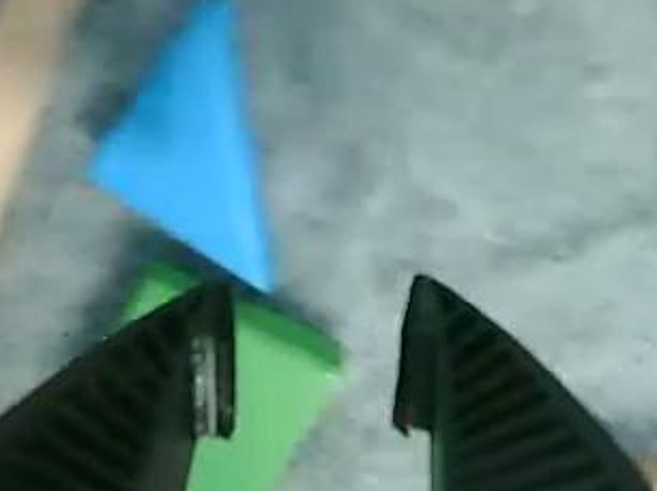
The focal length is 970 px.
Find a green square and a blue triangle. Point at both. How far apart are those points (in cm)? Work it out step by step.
Green square: pixel (286, 356), depth ≈ 15.4 cm
Blue triangle: pixel (177, 157), depth ≈ 14.1 cm
Difference across the image ≈ 3.6 cm
Depth difference = 15.4 - 14.1 = 1.3 cm
Straight-line distance = sqrt(difference across the image^2 + depth difference^2) = sqrt(3.6^2 + 1.3^2) = 3.8 cm
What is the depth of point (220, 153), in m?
0.141
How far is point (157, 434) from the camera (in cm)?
9.8
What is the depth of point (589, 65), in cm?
14.3
